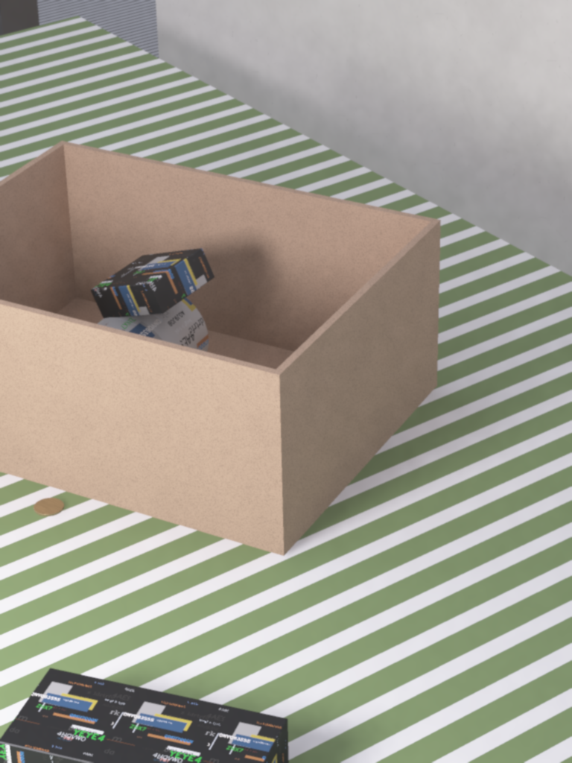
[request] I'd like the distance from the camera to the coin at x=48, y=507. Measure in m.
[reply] 1.66
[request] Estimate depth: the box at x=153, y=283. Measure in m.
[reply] 1.70
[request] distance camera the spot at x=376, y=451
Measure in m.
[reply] 1.72
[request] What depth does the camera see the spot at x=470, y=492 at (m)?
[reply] 1.67
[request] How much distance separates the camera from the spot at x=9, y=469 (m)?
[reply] 1.70
